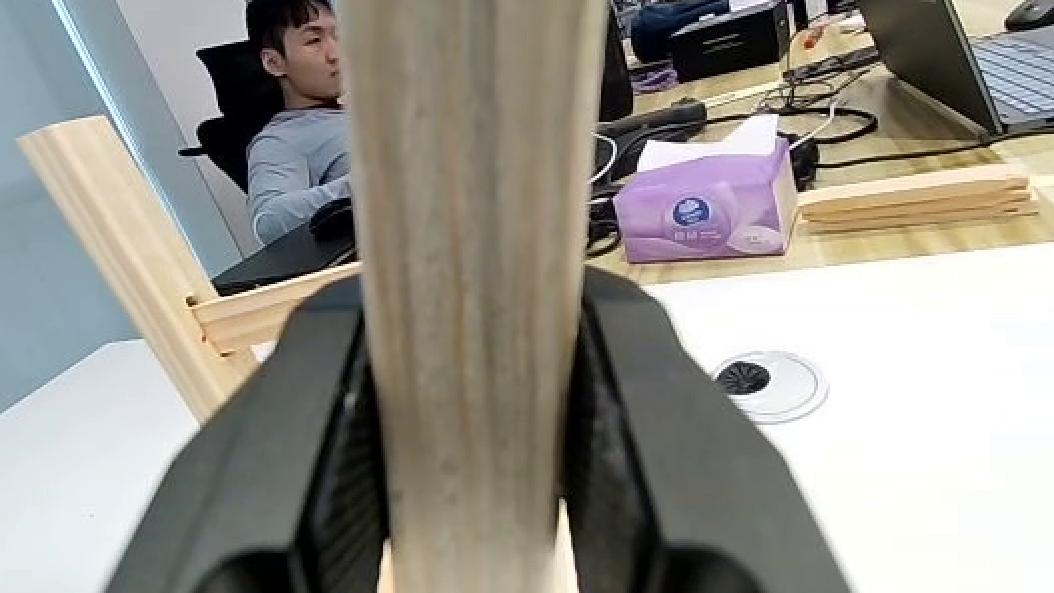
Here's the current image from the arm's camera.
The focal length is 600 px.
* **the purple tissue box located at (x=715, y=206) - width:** 8 centimeters
